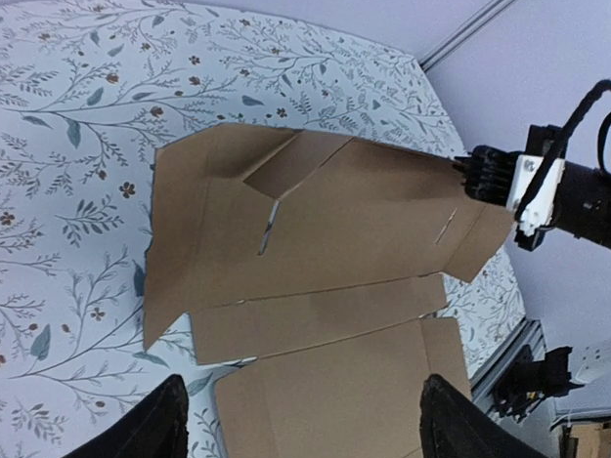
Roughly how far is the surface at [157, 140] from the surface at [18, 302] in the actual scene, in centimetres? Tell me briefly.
Approximately 22 centimeters.
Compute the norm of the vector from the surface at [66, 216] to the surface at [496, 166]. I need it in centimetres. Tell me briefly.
About 35 centimeters apart.
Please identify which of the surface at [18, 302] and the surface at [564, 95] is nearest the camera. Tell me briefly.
The surface at [18, 302] is in front.
